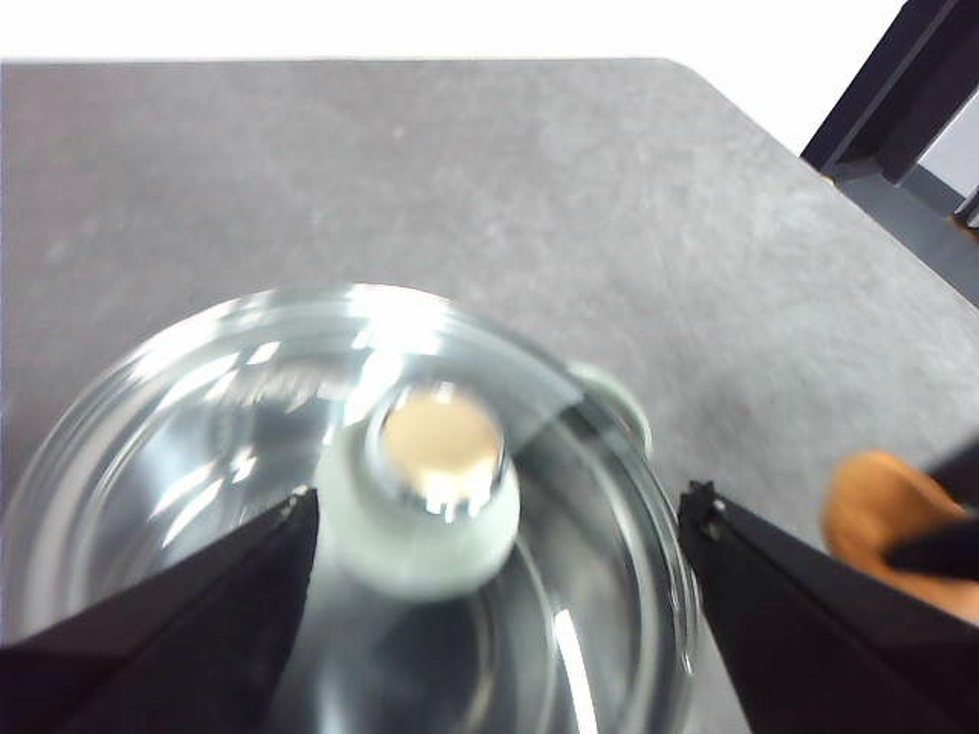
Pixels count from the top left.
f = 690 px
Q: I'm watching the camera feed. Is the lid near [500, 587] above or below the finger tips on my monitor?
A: below
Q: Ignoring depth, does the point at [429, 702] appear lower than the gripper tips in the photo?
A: yes
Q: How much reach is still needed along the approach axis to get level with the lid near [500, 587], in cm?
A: roughly 18.2 cm
